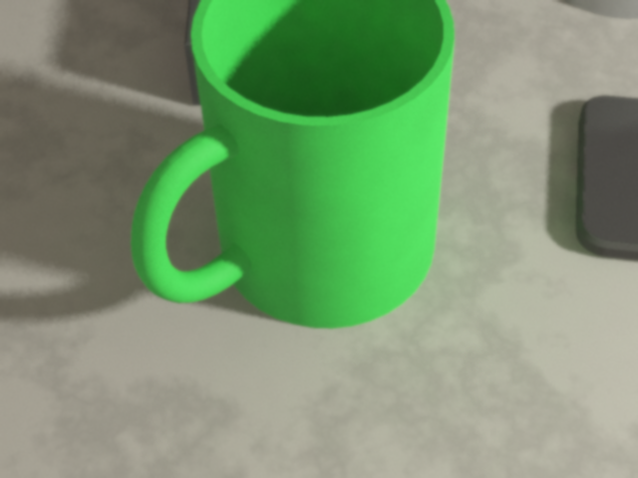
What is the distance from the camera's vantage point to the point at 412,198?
36.2 cm

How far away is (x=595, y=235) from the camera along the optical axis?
0.410 metres

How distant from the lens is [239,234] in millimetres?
378

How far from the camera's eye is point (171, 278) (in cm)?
35.9

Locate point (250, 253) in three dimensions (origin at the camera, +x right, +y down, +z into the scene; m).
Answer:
(-0.021, 0.005, 0.381)

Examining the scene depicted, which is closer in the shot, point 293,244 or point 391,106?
point 391,106

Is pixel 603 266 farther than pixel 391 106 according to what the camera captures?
Yes

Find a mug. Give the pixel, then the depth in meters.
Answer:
(310,180), 0.339 meters

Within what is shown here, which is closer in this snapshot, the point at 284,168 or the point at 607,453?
the point at 284,168

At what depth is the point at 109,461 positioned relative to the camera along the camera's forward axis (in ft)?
1.220

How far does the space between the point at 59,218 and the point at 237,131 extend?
0.119 metres

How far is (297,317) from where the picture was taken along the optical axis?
39.6cm

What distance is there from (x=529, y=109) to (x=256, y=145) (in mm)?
158

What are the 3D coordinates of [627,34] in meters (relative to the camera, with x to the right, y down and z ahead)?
(0.122, -0.081, 0.480)

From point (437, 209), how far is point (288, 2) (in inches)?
3.22

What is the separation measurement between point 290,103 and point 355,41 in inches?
1.39

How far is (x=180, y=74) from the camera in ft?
1.547

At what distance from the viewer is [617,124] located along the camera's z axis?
0.440m
